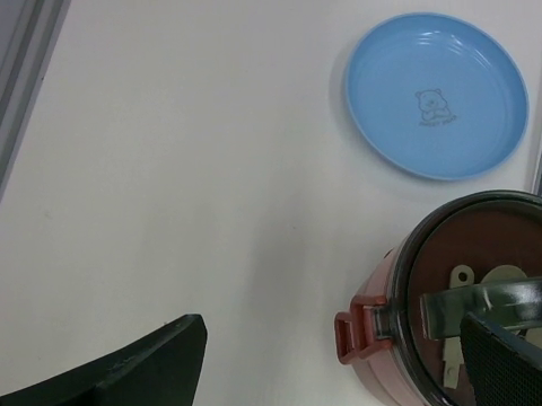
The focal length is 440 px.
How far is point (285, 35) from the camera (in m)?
0.48
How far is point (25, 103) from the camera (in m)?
0.43
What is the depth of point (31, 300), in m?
0.38
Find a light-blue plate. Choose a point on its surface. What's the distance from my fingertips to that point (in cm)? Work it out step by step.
Where the fingertips would meet: at (329, 324), depth ≈ 14.9 cm
Light-blue plate: at (437, 98), depth ≈ 47.9 cm
Ahead = object depth - fingertip depth = 47.9 - 14.9 = 33.0 cm
Right of the fingertips ≈ 12.0 cm
Down from the fingertips ≈ -20.4 cm
Straight-line distance = sqrt(ahead^2 + right^2 + down^2) = sqrt(33.0^2 + 12.0^2 + (-20.4)^2) = 40.6 cm
